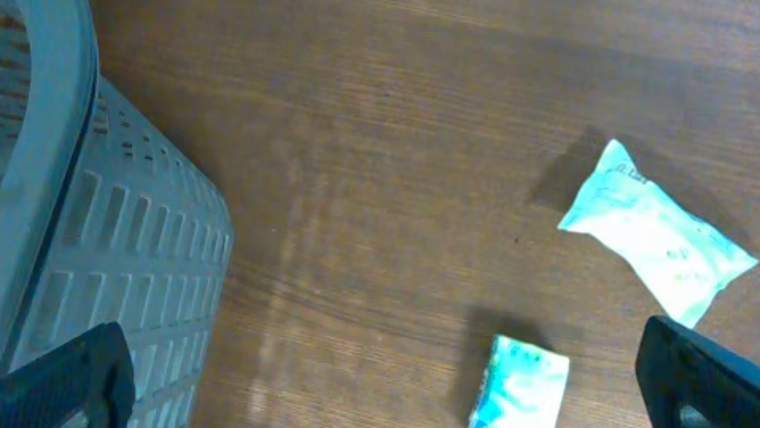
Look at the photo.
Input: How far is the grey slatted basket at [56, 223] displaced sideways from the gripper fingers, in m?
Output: For the grey slatted basket at [56, 223]: 0.099 m left.
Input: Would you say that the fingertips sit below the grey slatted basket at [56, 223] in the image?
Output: Yes.
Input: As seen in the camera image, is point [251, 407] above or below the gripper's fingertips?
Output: In the camera image, point [251, 407] is below the gripper's fingertips.
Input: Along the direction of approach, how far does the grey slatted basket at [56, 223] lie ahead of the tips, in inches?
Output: Close to 2.3 in.
